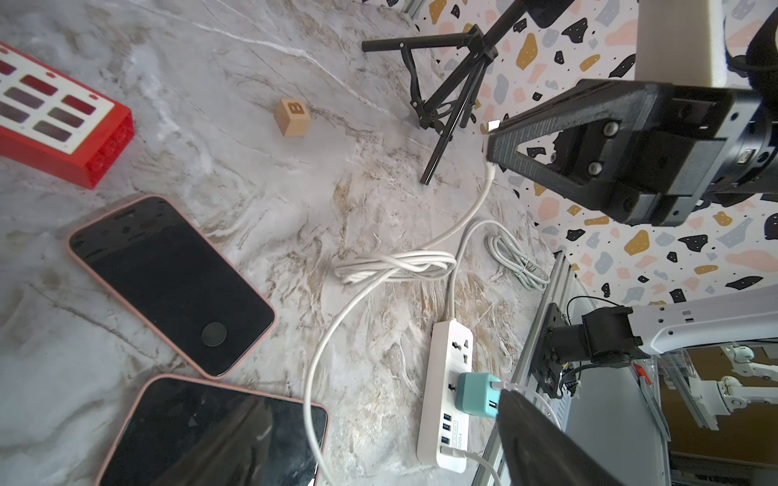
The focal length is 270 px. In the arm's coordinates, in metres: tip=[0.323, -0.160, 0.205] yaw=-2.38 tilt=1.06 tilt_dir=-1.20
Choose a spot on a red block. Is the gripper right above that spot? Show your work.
Red block: pixel (66, 128)
Spot straight below the gripper: (257, 403)
Offset right in the picture ~ -0.172 m
Offset up in the picture ~ 0.168 m
Picture right, in the arm's axes = (cos(yaw), sin(yaw)) = (cos(-2.38), sin(-2.38)) = (-0.724, -0.690)
Picture up, in the arm's axes = (-sin(yaw), cos(yaw)) = (0.690, -0.724)
Move = offset right * picture right + offset up * picture up = -0.172 * (-0.724, -0.690) + 0.168 * (0.690, -0.724) = (0.240, -0.003) m
Target = tip + move = (0.323, -0.160) + (0.240, -0.003) = (0.563, -0.163) m
Length of the move = sqrt(0.240**2 + (-0.003)**2) = 0.240 m
Lined up (within 0.02 m)? 0.240 >= 0.02, so no
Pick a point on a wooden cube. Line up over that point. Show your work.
Wooden cube: pixel (293, 118)
Spot straight below the gripper: (257, 403)
Offset right in the picture ~ -0.023 m, after correcting for the viewing angle (in raw pixels, the point is right of the landing spot)
Offset up in the picture ~ 0.284 m
Picture right, in the arm's axes = (cos(yaw), sin(yaw)) = (cos(-2.38), sin(-2.38)) = (-0.724, -0.690)
Picture up, in the arm's axes = (-sin(yaw), cos(yaw)) = (0.690, -0.724)
Move = offset right * picture right + offset up * picture up = -0.023 * (-0.724, -0.690) + 0.284 * (0.690, -0.724) = (0.213, -0.190) m
Target = tip + move = (0.323, -0.160) + (0.213, -0.190) = (0.536, -0.350) m
Length of the move = sqrt(0.213**2 + (-0.190)**2) = 0.285 m
Lined up before moving (within 0.02 m)? 0.285 >= 0.02, so no
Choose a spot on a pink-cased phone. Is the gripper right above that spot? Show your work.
Pink-cased phone: pixel (112, 290)
Spot straight below the gripper: (257, 403)
Offset right in the picture ~ -0.118 m
Offset up in the picture ~ 0.071 m
Picture right, in the arm's axes = (cos(yaw), sin(yaw)) = (cos(-2.38), sin(-2.38)) = (-0.724, -0.690)
Picture up, in the arm's axes = (-sin(yaw), cos(yaw)) = (0.690, -0.724)
Move = offset right * picture right + offset up * picture up = -0.118 * (-0.724, -0.690) + 0.071 * (0.690, -0.724) = (0.134, 0.030) m
Target = tip + move = (0.323, -0.160) + (0.134, 0.030) = (0.457, -0.130) m
Length of the move = sqrt(0.134**2 + 0.030**2) = 0.137 m
Lined up (within 0.02 m)? 0.137 >= 0.02, so no
